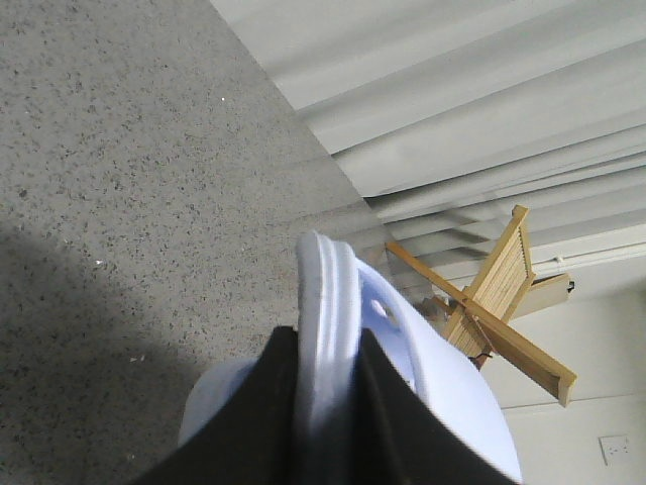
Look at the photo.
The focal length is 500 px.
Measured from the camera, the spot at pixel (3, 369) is 9.0 inches away.
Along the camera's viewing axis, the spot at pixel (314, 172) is 27.7 inches out.
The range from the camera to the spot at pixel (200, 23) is 19.0 inches.
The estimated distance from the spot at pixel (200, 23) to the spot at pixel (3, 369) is 14.3 inches.
